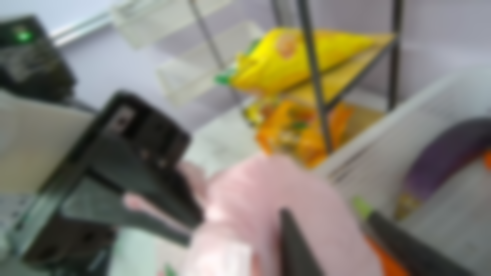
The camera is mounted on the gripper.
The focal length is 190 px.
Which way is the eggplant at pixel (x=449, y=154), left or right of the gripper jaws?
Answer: right
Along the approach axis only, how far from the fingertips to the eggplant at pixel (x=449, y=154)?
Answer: about 149 millimeters
